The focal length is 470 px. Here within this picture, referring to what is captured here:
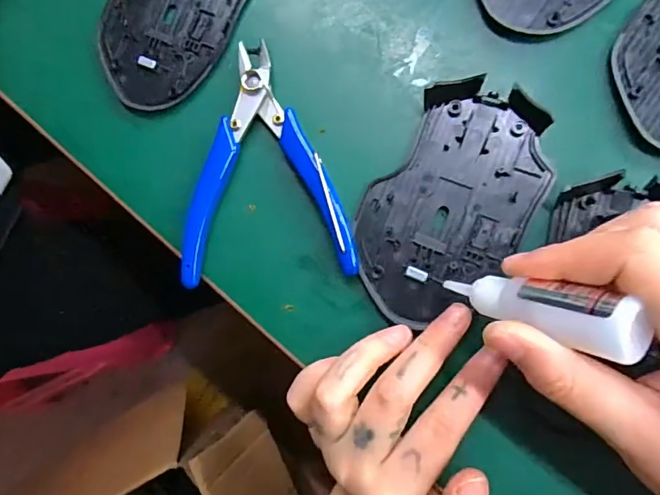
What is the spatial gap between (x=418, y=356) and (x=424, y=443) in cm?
3.8

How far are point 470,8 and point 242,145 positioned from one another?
0.132 m

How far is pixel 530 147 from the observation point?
226 millimetres

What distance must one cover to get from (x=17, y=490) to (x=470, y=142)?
3.737 ft

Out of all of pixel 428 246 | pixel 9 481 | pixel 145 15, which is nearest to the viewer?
pixel 428 246

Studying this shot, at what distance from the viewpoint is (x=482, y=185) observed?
22.8cm

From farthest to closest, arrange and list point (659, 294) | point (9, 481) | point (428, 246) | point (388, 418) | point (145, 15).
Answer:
point (9, 481)
point (145, 15)
point (428, 246)
point (388, 418)
point (659, 294)

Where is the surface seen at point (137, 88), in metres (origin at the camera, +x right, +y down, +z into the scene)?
(-0.107, -0.088, 0.254)

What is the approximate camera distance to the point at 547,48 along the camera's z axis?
231 mm

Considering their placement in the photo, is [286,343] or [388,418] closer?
[388,418]

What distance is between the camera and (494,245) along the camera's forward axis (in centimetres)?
22.6

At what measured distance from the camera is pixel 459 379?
21.7cm

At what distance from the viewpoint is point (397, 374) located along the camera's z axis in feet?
0.690

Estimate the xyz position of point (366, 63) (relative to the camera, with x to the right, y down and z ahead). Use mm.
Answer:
(18, -95, 243)

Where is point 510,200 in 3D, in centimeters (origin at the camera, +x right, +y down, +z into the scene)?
(8.5, -2.2, 22.6)

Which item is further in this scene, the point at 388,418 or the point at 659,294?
the point at 388,418

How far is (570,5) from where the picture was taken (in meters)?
0.229

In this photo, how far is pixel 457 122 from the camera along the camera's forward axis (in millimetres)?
231

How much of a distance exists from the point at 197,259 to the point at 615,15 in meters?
0.234

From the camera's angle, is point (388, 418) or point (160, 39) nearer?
point (388, 418)

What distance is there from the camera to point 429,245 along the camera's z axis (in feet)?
0.758

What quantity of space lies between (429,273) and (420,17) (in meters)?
0.130

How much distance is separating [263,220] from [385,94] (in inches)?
3.56
